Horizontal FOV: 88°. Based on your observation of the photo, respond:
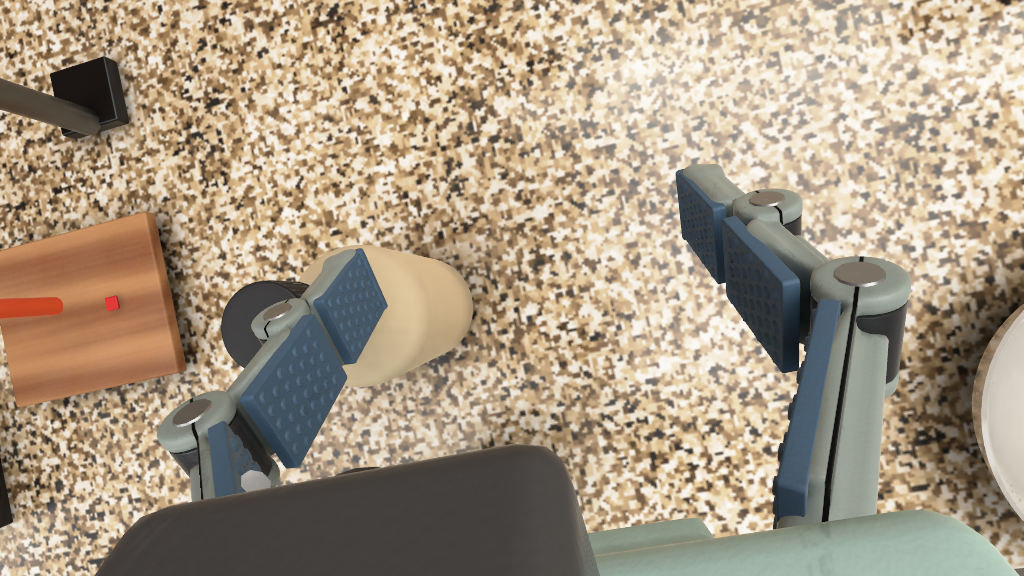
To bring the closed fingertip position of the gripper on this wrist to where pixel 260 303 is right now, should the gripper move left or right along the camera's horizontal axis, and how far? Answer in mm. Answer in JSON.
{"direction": "left", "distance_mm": 86}

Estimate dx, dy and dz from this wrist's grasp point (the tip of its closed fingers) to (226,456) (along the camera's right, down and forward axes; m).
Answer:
(-0.057, 0.042, -0.069)

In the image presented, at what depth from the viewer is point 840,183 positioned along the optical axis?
1.114 feet

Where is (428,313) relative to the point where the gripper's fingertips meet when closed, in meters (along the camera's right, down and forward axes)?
(-0.042, 0.022, 0.084)

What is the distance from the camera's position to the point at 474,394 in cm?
37.5

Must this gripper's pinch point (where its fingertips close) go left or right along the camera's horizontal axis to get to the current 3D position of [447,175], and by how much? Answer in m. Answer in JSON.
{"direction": "left", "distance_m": 0.047}

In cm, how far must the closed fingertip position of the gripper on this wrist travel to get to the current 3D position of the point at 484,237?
20.3

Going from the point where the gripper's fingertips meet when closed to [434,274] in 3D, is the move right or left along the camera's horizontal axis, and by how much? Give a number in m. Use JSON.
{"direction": "left", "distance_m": 0.044}

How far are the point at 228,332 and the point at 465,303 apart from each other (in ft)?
0.58

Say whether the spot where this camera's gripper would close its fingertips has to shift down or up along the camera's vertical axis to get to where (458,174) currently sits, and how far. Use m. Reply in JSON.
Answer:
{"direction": "up", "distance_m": 0.070}

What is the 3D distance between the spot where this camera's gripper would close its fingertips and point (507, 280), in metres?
0.20

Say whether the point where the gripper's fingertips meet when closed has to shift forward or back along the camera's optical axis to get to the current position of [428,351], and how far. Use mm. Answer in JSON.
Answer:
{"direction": "forward", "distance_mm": 105}

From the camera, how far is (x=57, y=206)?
42.0 cm

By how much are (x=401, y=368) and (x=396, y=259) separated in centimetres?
5.2

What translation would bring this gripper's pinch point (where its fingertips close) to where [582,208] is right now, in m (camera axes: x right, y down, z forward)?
(0.047, -0.044, 0.191)

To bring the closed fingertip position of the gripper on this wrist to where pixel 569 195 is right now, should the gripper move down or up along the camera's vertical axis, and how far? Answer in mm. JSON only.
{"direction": "up", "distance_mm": 54}

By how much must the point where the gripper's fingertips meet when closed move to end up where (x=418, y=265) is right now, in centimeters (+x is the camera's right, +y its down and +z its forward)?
(-5.0, -0.2, 10.5)

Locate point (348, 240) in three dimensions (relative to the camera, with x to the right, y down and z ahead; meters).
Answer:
(-0.119, -0.035, 0.387)

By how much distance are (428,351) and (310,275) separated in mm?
71

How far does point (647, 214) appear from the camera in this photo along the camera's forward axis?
357 millimetres
